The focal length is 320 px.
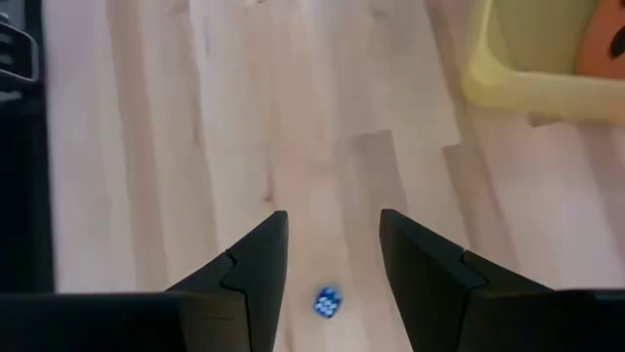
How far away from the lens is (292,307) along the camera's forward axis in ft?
0.706

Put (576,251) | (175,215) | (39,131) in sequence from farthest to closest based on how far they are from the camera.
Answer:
(39,131) → (175,215) → (576,251)

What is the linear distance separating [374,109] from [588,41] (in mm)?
130

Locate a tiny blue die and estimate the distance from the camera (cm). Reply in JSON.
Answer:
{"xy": [327, 300], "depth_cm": 19.9}

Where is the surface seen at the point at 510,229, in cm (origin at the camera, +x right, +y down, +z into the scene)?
(12.5, 3.3, 19.8)

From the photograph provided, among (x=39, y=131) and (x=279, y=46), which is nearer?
(x=279, y=46)

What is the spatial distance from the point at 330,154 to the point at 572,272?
0.535ft

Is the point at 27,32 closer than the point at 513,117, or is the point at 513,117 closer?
the point at 513,117

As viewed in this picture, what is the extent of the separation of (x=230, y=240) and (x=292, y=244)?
4.5 centimetres

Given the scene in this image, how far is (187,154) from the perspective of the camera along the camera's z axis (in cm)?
24.4

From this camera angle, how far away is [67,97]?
0.888 ft

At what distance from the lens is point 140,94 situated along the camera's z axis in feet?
0.847

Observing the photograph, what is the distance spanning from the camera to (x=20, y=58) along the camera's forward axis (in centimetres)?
26.2

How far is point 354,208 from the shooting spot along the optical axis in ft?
0.711

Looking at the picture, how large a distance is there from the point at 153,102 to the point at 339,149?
0.505 feet

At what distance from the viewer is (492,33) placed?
21.4 centimetres

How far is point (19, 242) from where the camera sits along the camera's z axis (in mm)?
259

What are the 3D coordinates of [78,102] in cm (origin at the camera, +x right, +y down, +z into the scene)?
(-19.5, -6.2, 26.8)
